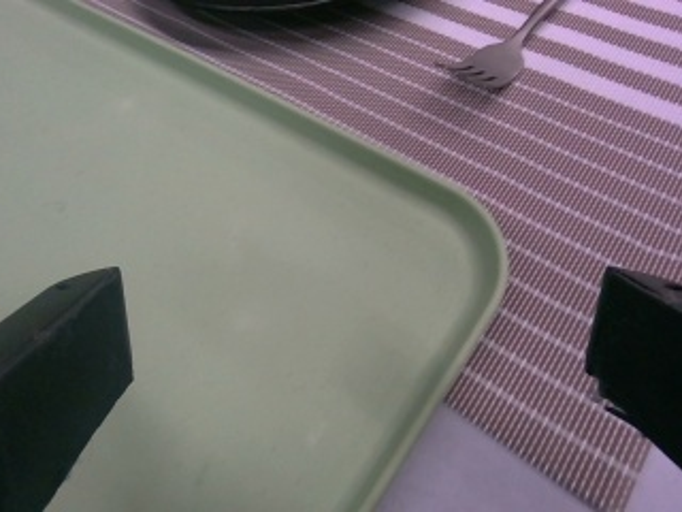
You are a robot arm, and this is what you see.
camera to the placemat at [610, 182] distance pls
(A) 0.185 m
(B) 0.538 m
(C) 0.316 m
A
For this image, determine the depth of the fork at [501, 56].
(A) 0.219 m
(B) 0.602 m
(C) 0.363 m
A
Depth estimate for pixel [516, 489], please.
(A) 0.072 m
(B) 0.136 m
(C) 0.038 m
B
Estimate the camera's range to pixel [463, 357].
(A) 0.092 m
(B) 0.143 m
B
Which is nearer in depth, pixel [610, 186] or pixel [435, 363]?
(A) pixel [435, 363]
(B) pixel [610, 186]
A
